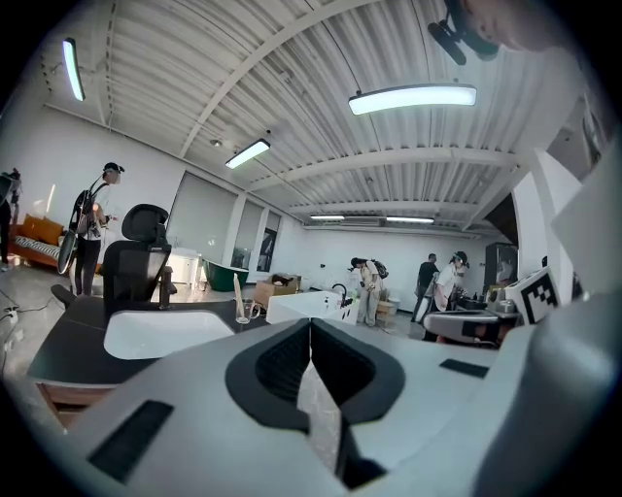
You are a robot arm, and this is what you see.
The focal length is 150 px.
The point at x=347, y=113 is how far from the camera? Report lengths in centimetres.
141 cm.
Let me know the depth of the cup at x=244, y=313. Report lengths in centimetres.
59 cm.
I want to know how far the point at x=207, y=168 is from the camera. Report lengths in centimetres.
283 cm.
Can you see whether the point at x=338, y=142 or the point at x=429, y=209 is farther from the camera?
The point at x=429, y=209.
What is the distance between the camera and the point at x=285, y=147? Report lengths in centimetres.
222 cm.
